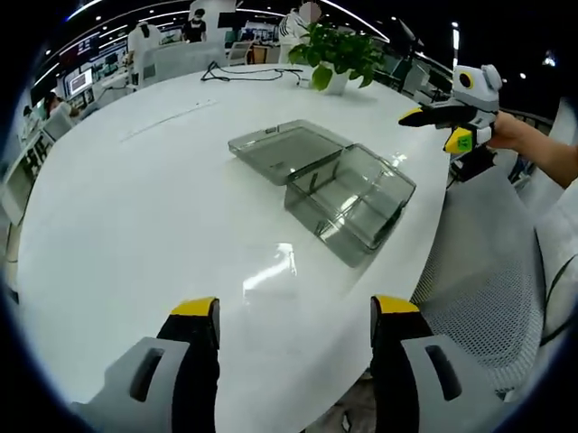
Of the spot at (297, 338) and the box located at (357, 193), the one in front from the camera's view is the spot at (297, 338).
Depth-wise, the spot at (278, 110) exceeds the spot at (287, 142) by 13.5cm.
Along the camera's viewing axis, the spot at (203, 292) is 15.3cm out.
The photo places the spot at (338, 308) at a depth of 16.5cm.
The camera is separated from the spot at (183, 291) by 14.9cm.
The depth of the spot at (237, 305) is 15.3cm.
The direct distance between the spot at (278, 110) and the spot at (183, 291) works out to 43.0cm.
